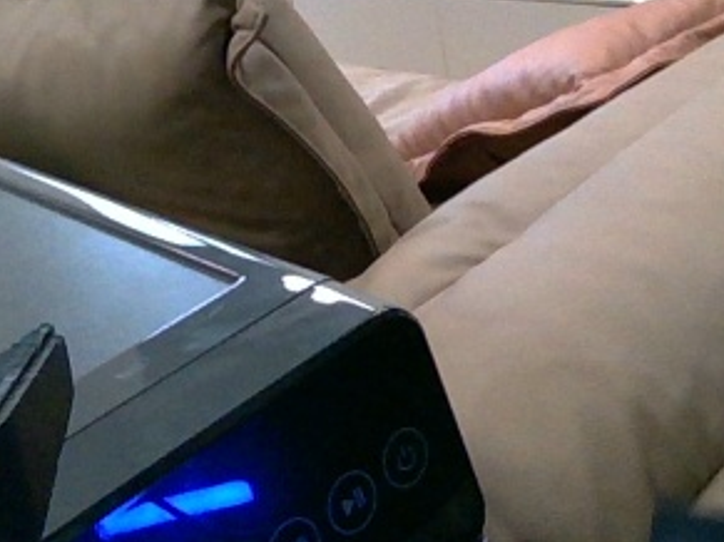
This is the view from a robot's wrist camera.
what is distance between the surface at (x=282, y=294) and the surface at (x=645, y=496)
(in centimetres)

22.5 cm

The surface at (x=282, y=294) and the surface at (x=401, y=170): which one is nearer to the camera?

the surface at (x=282, y=294)

What depth would a depth sensor at the camera report for the surface at (x=697, y=326) (centimetres)?

52.2 cm

How far off is the surface at (x=155, y=133) from whoever took this picture (centimetres)?

70.4 cm

Quick one: depth of the surface at (x=645, y=496) (centimetres)?

45.7 cm

Would you say the surface at (x=100, y=157) sits under 33 cm away from the camera?

no

